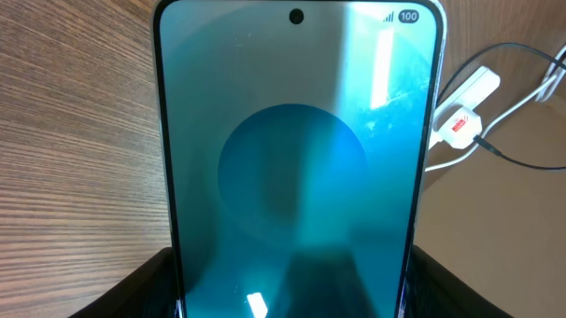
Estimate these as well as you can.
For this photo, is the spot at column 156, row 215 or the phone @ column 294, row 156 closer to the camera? phone @ column 294, row 156
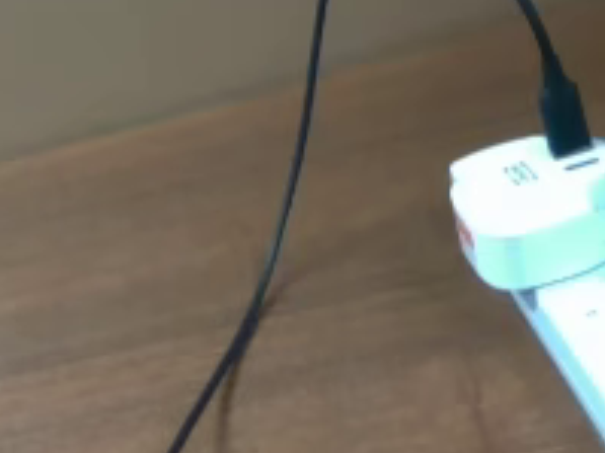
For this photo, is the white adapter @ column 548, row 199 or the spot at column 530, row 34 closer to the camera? white adapter @ column 548, row 199
